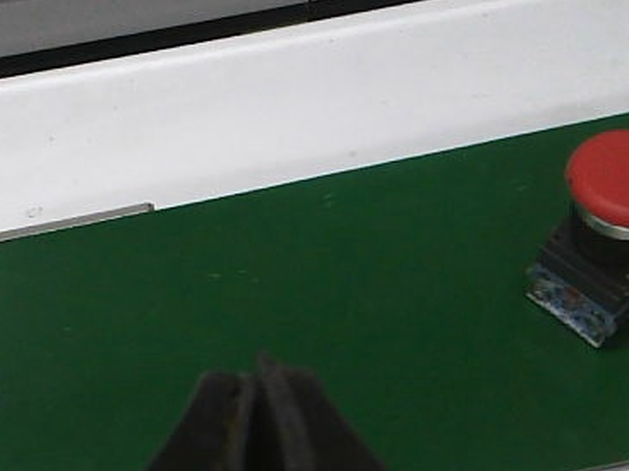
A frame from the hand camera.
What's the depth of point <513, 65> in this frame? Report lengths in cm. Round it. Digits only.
50
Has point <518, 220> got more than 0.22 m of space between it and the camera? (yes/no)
Yes
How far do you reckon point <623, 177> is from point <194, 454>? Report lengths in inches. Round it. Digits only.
8
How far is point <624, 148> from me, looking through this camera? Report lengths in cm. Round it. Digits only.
27
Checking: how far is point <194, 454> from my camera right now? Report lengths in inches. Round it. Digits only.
3
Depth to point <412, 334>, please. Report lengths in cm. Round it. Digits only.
33
